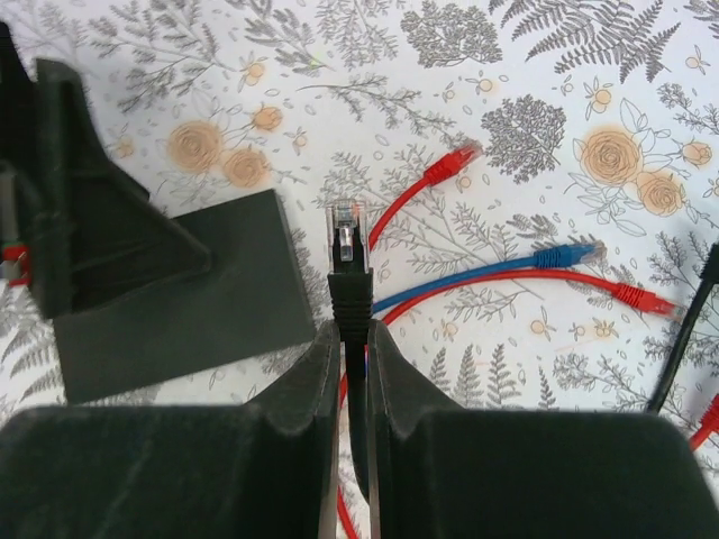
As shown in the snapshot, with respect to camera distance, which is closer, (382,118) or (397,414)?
(397,414)

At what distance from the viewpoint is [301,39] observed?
0.32m

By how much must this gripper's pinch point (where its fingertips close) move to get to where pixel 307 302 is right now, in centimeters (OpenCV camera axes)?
(-3.1, -0.2, 12.7)

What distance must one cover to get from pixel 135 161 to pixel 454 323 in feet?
0.82

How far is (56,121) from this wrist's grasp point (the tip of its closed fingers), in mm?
125

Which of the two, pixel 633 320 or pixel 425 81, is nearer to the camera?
pixel 633 320

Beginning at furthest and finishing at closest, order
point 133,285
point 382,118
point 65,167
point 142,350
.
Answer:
point 382,118 > point 142,350 > point 133,285 > point 65,167

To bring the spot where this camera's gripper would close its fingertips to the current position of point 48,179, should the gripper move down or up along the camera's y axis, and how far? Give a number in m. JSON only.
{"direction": "up", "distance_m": 0.054}

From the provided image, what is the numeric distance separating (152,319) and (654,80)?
14.69 inches

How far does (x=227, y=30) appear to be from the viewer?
1.056 ft

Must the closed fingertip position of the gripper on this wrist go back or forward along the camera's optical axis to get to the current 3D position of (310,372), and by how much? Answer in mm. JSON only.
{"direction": "back", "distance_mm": 53}

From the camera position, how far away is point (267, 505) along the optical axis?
0.04 metres

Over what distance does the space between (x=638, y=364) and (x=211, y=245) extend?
0.930ft

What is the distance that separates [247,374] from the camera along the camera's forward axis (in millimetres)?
291

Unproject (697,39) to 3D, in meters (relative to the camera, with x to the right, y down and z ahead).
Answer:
(0.236, -0.164, 0.306)

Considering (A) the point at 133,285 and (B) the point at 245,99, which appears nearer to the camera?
(A) the point at 133,285

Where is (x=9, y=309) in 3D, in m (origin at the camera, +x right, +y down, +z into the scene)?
(-0.244, 0.024, 0.304)

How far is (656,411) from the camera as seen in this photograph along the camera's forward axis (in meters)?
0.28

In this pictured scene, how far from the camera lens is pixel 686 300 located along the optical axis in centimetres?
28.4

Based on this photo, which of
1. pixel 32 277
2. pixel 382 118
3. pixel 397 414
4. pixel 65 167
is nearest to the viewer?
pixel 397 414

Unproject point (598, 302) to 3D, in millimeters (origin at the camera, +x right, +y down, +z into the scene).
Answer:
(156, 18, 287)

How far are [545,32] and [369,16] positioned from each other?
0.13 metres

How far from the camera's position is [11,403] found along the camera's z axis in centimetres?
29.6

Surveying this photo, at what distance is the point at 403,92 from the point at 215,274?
0.590 ft

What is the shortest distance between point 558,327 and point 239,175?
0.782 feet

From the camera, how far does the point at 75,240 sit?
0.18 m

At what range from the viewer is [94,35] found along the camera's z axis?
32.7 centimetres
